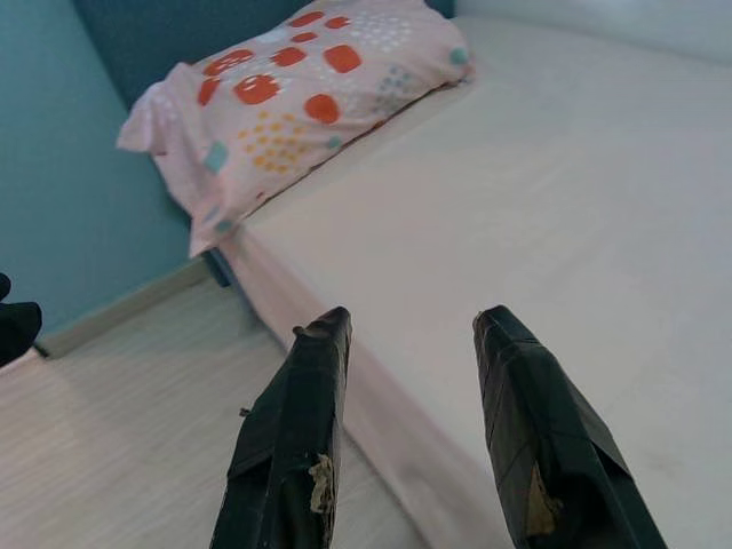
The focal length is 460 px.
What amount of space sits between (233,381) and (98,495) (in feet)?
1.019

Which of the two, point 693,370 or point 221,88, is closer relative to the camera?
point 693,370

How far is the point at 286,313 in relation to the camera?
658 mm

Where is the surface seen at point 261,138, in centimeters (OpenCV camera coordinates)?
(-16.0, -19.5, 69.8)

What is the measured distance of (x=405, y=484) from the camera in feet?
1.721

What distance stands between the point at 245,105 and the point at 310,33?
210 mm

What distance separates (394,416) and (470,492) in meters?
0.106

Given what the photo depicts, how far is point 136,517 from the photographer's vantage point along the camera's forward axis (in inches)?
32.41

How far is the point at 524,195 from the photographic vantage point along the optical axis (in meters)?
0.629

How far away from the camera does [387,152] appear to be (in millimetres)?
761

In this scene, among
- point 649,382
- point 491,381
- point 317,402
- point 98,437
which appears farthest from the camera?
point 98,437

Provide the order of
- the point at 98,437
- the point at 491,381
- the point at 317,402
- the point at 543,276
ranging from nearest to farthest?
1. the point at 317,402
2. the point at 491,381
3. the point at 543,276
4. the point at 98,437

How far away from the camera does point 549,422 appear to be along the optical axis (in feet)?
0.225

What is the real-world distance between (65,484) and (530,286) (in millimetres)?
932

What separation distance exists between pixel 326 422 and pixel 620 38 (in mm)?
1102

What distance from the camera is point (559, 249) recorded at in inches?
21.51

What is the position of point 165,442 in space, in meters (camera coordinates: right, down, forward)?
(-0.400, 0.345, 0.913)

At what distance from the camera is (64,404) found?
101.8cm

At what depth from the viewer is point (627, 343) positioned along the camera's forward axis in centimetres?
44.3

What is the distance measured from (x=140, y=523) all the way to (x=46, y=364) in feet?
1.762

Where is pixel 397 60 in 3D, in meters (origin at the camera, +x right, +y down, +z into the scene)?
(0.052, -0.358, 0.796)

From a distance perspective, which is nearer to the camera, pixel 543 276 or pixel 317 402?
pixel 317 402

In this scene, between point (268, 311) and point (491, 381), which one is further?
point (268, 311)
